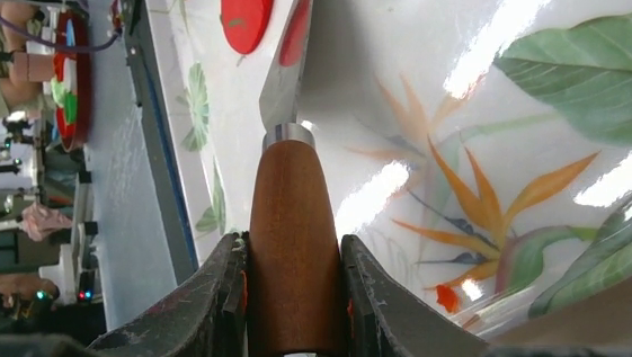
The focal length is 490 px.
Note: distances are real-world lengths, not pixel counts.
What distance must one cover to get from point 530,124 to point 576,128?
0.045 ft

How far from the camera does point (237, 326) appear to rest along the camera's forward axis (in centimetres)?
10.7

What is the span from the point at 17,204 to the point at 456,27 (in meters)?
3.516

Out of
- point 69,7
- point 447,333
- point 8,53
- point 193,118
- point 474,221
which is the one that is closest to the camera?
point 447,333

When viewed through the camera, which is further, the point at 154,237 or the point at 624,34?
the point at 154,237

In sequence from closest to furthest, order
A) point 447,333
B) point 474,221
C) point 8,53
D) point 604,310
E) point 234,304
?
point 447,333
point 234,304
point 604,310
point 474,221
point 8,53

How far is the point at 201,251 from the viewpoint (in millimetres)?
355

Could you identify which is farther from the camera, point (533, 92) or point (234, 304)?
point (533, 92)

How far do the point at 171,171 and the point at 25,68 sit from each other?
883 millimetres

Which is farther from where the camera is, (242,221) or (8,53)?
(8,53)

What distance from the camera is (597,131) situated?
4.86 inches

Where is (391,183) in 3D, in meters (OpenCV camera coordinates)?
(0.029, 0.002, 0.190)

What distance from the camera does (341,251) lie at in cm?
13.6

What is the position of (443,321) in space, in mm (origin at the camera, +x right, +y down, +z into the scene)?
(23, 25, 86)

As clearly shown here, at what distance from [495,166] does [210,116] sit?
0.255 metres

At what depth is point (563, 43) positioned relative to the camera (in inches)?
5.13

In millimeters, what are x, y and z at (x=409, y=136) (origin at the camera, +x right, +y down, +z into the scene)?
(34, -15, 181)

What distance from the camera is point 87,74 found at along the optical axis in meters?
0.911

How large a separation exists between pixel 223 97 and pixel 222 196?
0.227 ft

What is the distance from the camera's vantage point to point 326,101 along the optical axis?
0.739 feet

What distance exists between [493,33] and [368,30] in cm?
6.2

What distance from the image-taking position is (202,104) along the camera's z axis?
0.375 metres

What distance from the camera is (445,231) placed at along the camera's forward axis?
16.7cm
